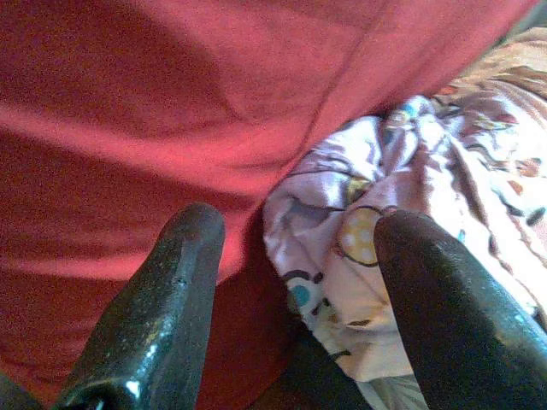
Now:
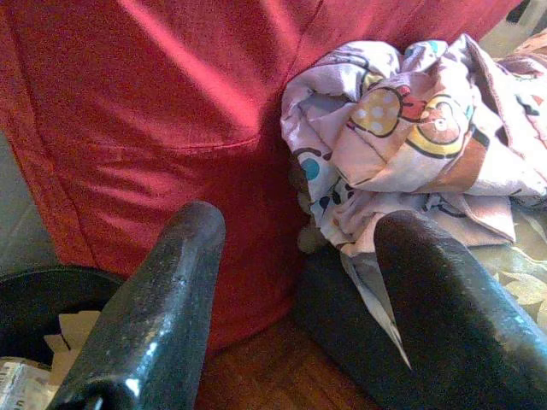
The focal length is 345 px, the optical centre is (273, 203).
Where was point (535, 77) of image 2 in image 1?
[508, 124]
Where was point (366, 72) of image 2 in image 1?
[349, 178]
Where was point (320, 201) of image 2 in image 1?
[312, 312]
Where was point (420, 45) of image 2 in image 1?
[399, 127]
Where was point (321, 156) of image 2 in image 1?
[311, 279]
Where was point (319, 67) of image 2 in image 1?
[300, 176]
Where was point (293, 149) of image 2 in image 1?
[281, 274]
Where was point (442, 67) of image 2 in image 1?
[428, 184]
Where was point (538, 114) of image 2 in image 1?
[520, 214]
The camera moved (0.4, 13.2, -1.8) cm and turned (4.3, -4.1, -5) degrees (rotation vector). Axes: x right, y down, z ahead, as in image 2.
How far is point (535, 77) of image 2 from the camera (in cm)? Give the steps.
In image 1: (508, 124)
Lens distortion: small
With the camera's turn undone = (508, 124) rotated by (-4.3, 4.1, 5) degrees = (548, 170)
Parallax in y = 170 - 77 = 93 px
Pixels from centre = 170 - 203 = -33 px
Depth = (focal length * move down - pixels from centre * move ahead) / parallax = (345 * 13.2 - (-33) * (-1.8)) / 93 = (4554 - 59.4) / 93 = 4494.6 / 93 = 48.3 cm
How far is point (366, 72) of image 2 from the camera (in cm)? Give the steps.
In image 1: (349, 178)
Lens distortion: small
With the camera's turn undone = (349, 178) rotated by (-4.3, 4.1, 5) degrees = (376, 212)
Parallax in y = 212 - 72 = 140 px
Pixels from centre = 212 - 203 = 9 px
Depth = (focal length * move down - pixels from centre * move ahead) / parallax = (345 * 13.2 - 9 * (-1.8)) / 140 = (4554 - (-16.2)) / 140 = 4570.2 / 140 = 32.6 cm
